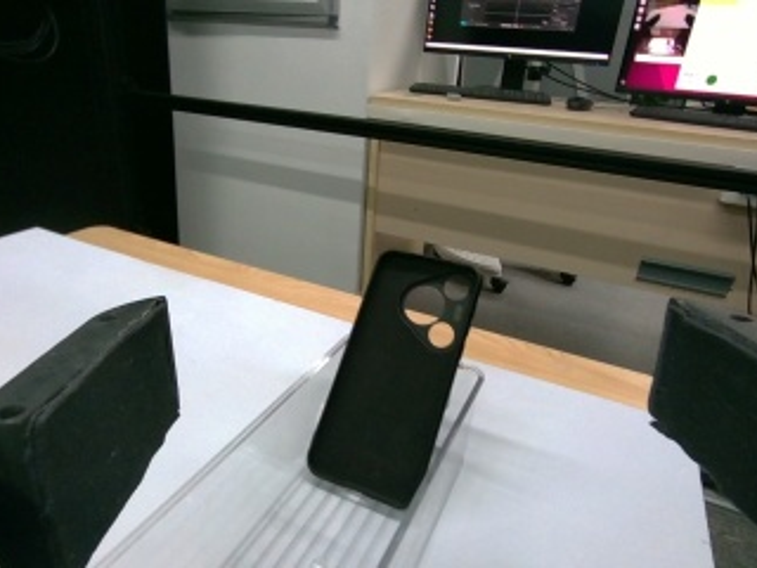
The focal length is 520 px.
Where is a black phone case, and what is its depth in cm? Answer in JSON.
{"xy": [382, 415], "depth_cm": 33.7}
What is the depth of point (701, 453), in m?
0.081
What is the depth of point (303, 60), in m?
1.523
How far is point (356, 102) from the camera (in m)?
1.504
